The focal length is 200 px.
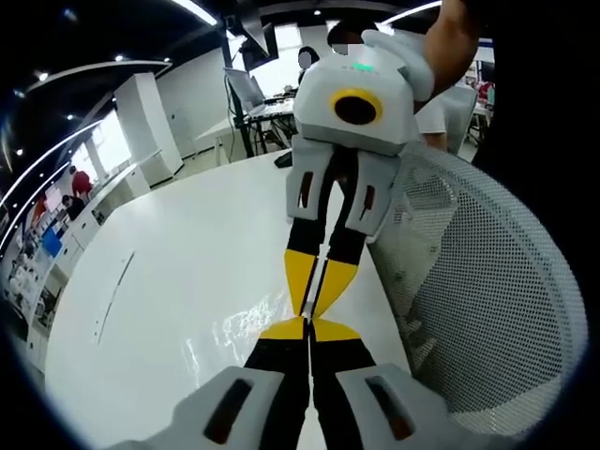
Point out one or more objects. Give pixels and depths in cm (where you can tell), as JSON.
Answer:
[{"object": "bag", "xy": [239, 328], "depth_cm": 23.3}, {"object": "white table", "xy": [169, 281], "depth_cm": 31.4}, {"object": "white mesh chair", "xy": [487, 291]}]

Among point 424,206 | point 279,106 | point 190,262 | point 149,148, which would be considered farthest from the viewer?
point 149,148

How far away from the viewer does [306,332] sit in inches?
3.50

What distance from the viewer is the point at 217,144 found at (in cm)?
209.8

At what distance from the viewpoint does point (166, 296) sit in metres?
0.286

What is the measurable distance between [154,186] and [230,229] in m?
4.235

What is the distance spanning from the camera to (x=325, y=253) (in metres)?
0.312

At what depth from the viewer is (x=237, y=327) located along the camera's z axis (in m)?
0.235

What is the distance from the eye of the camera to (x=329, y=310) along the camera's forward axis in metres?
0.237

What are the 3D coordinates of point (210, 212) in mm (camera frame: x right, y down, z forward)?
(-247, -34, 475)

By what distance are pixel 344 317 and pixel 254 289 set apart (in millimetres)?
138

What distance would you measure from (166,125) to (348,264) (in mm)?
4824

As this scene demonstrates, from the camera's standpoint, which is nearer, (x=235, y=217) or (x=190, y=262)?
(x=190, y=262)

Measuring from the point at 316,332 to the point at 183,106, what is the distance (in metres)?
5.224

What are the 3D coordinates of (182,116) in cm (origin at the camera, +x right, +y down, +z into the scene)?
(-292.3, -258.7, 352.8)

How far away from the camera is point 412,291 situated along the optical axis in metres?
0.227

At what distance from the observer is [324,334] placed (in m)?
0.085

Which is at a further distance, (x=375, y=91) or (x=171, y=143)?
(x=171, y=143)
